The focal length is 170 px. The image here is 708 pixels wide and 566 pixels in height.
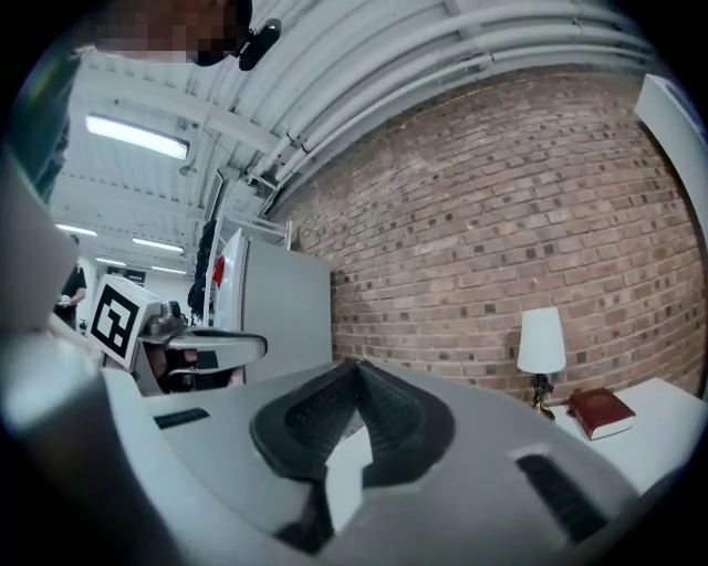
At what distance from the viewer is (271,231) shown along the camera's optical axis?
1.282 meters

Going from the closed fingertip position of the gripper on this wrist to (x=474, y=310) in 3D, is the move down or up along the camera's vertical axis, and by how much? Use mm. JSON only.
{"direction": "down", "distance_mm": 69}

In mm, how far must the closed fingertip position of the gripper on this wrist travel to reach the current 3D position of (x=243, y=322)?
635

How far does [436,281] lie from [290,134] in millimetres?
1442

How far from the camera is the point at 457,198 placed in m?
0.638

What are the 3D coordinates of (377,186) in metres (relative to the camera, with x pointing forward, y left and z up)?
(0.936, -0.131, 0.561)

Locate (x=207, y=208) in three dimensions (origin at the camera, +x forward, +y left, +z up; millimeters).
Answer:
(1825, 2147, 1011)

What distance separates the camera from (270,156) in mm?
1167

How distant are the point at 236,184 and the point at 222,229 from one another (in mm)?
869

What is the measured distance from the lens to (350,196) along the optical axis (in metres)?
1.079

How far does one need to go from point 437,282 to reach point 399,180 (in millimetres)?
598

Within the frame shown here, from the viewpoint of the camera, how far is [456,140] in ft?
2.101

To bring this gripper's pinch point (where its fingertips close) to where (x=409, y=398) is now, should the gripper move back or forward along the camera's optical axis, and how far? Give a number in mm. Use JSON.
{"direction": "back", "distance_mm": 51}

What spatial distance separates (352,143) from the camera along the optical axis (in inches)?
45.72

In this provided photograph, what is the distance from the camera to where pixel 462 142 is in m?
0.619

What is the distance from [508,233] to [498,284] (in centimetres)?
20.3

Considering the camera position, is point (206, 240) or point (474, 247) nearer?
point (474, 247)

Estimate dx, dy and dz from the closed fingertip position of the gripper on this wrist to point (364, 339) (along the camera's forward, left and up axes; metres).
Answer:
(0.751, -0.051, -0.276)

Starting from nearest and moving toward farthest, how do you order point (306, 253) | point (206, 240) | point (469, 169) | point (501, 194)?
point (501, 194)
point (469, 169)
point (206, 240)
point (306, 253)

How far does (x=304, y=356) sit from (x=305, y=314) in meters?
0.209

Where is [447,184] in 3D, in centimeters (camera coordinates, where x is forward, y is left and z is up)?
(67.0, -43.1, 44.7)

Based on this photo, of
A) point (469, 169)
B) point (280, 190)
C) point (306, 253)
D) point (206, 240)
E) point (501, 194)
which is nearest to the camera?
point (501, 194)

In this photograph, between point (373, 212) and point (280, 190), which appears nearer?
point (373, 212)

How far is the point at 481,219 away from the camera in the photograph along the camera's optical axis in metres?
0.568

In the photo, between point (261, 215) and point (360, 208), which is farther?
point (261, 215)

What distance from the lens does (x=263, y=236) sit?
4.262 feet

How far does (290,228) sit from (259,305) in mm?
951
